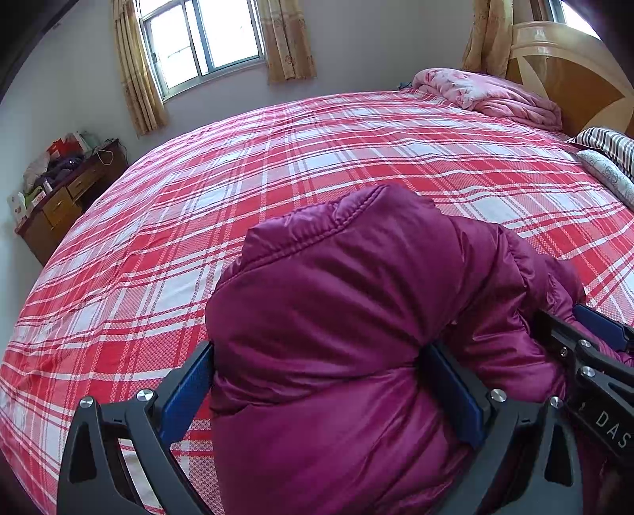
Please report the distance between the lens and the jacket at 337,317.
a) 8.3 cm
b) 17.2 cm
a) 8.3 cm
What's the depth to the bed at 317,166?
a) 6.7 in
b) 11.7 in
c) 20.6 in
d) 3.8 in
b) 11.7 in
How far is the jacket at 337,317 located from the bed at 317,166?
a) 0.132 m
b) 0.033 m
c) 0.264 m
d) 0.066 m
c) 0.264 m
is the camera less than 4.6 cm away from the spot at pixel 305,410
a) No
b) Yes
a) No
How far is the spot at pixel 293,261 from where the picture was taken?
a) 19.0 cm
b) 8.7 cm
b) 8.7 cm
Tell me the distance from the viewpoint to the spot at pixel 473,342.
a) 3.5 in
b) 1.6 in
a) 3.5 in
